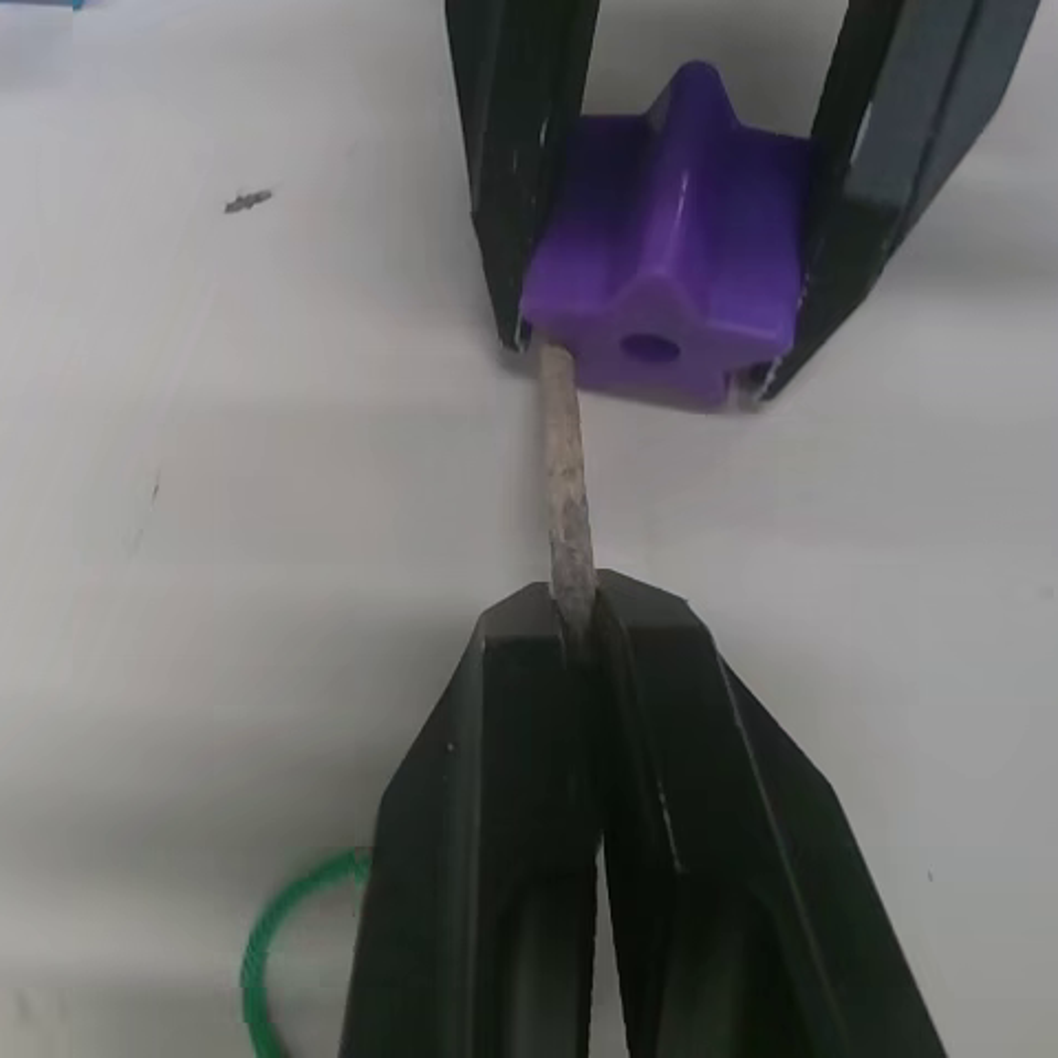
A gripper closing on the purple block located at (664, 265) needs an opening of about 2.8 centimetres.
